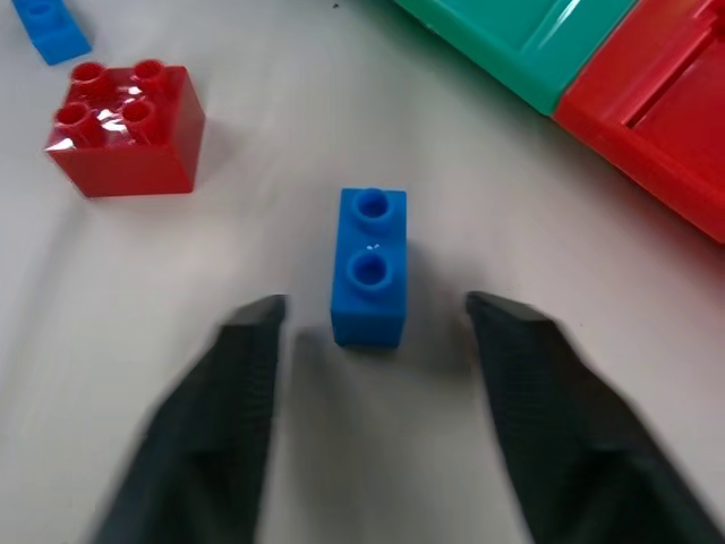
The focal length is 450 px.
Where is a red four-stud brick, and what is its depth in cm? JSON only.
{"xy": [126, 127], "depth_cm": 11.6}
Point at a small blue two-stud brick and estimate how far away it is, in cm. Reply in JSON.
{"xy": [370, 266], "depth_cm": 9.6}
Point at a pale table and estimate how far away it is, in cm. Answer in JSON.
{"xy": [284, 159], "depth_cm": 13.9}
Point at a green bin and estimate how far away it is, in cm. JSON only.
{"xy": [532, 39], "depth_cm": 12.0}
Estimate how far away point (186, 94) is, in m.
0.130
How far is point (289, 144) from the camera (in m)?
0.141
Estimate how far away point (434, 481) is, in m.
0.093
